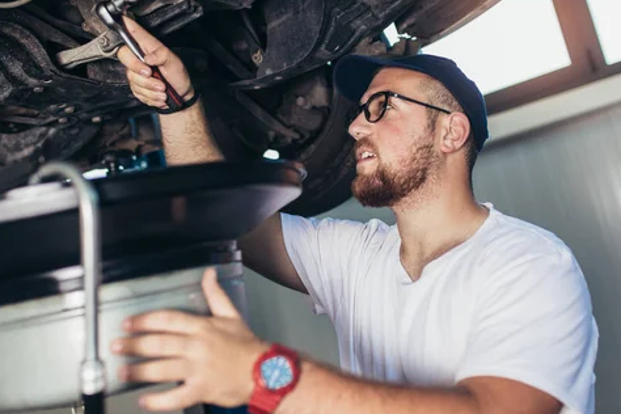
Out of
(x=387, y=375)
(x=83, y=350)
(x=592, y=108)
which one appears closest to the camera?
(x=83, y=350)

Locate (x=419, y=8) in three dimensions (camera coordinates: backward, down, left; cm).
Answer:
(-129, -42, -23)

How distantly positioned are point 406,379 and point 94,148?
3.18ft

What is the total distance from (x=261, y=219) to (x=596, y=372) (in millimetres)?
1317

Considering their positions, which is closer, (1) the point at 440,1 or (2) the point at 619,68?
(1) the point at 440,1

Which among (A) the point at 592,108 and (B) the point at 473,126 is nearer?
(B) the point at 473,126

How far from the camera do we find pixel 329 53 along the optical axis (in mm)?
1229

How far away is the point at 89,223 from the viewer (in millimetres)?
492

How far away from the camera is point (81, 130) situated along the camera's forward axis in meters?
1.45

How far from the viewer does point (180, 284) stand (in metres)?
0.65

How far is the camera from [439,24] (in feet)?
4.36

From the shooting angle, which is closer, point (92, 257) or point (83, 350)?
point (92, 257)

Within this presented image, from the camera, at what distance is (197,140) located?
115cm

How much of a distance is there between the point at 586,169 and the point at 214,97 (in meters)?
1.10

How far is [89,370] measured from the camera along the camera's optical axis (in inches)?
19.7

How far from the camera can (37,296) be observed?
0.62 m

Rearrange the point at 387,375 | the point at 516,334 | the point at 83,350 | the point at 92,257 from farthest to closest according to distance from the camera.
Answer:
1. the point at 387,375
2. the point at 516,334
3. the point at 83,350
4. the point at 92,257

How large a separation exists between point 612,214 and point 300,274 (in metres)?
0.97

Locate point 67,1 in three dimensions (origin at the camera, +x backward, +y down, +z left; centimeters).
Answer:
(-106, -36, 43)

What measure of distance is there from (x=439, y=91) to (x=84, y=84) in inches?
28.2

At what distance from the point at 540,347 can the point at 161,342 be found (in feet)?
1.75

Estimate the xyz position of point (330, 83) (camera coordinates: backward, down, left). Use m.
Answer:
(-1.49, -0.30, -0.05)

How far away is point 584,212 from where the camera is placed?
177 centimetres
